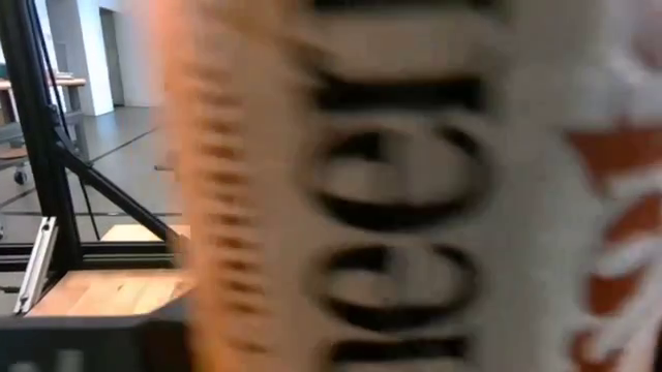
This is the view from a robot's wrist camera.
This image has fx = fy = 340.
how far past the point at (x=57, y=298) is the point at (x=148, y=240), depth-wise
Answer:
approx. 6.6 in
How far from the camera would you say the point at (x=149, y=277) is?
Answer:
approx. 23.8 in
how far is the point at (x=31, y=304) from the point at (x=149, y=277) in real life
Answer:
approx. 6.4 in
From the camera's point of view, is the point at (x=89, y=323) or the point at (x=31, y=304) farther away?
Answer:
the point at (x=31, y=304)
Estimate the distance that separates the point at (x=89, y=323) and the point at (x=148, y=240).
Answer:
approx. 30.2 in
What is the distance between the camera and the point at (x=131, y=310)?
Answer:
approx. 20.6 in
